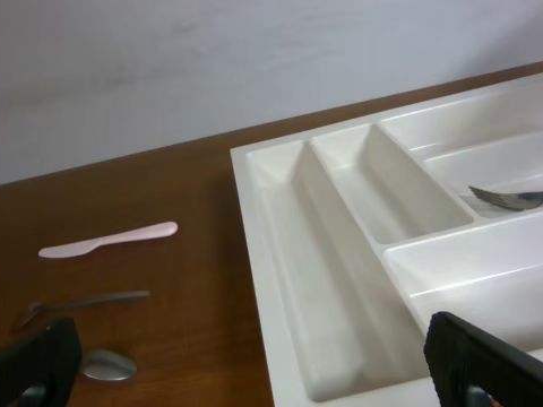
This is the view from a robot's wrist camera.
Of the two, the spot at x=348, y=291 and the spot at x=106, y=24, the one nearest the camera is the spot at x=348, y=291.
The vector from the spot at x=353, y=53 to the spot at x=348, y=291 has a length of 405 mm.
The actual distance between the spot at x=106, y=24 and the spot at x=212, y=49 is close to 149 mm.
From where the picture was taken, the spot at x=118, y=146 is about 595 mm away.
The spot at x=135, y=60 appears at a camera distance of 531 mm.
